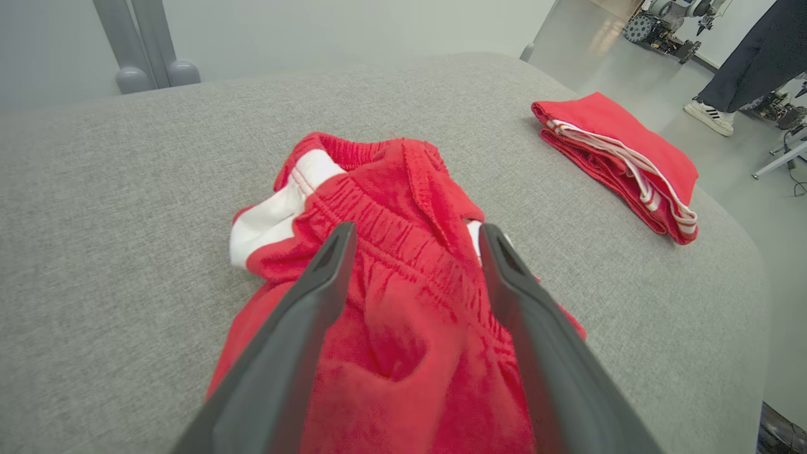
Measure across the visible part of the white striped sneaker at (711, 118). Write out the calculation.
Physical size ≈ 28.5 cm
Edge pixels: (685, 110), (732, 125)
Apparent size = √((732 − 685)² + (125 − 110)²) = 49 px
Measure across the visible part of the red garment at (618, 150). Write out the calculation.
Physical size ≈ 16.2 cm
Edge pixels: (560, 102), (696, 215)
Apparent size = √((696 − 560)² + (215 − 102)²) = 177 px
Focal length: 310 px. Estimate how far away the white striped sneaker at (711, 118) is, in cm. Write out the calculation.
Distance = focal length × physical size ÷ apparent size = 310 × 28.5 ÷ 49 = 180.3 cm
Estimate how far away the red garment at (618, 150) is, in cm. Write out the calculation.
Distance = focal length × physical size ÷ apparent size = 310 × 16.2 ÷ 177 = 28.4 cm
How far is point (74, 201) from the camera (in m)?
0.151
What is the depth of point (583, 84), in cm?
168.9
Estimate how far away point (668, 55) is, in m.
2.595
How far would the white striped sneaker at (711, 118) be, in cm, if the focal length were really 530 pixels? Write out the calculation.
Distance = focal length × physical size ÷ apparent size = 530 × 28.5 ÷ 49 = 308.3 cm
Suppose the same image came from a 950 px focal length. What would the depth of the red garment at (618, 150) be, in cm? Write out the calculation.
Distance = focal length × physical size ÷ apparent size = 950 × 16.2 ÷ 177 = 86.9 cm
